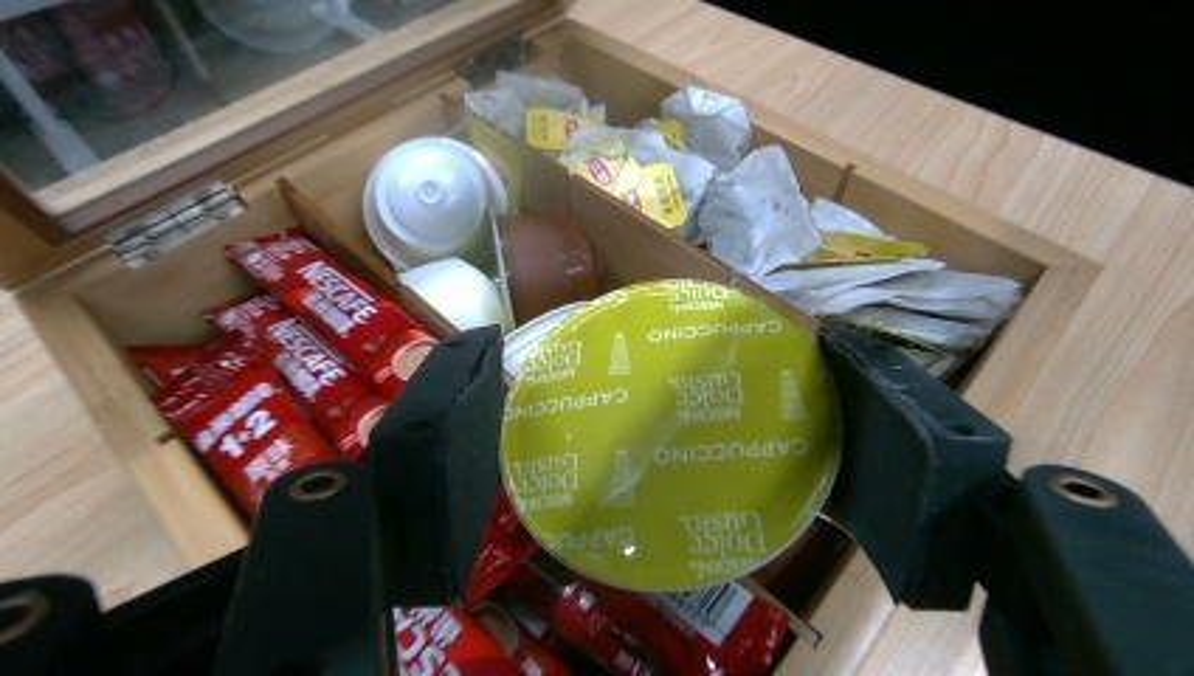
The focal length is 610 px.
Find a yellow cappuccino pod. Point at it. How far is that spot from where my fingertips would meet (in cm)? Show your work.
Where the fingertips would meet: pixel (652, 373), depth ≈ 11.2 cm
Yellow cappuccino pod: pixel (674, 421), depth ≈ 7.9 cm
Forward = object depth - fingertip depth = 7.9 - 11.2 = -3.3 cm
Right of the fingertips ≈ 0.0 cm
Down from the fingertips ≈ 0.4 cm
Total distance = √(forward² + right² + down²) = √((-3.3)² + 0.0² + 0.4²) = 3.3 cm
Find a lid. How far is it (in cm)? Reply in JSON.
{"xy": [114, 156], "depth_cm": 17.6}
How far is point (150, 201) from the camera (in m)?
0.182
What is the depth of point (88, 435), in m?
0.232
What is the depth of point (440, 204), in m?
0.204
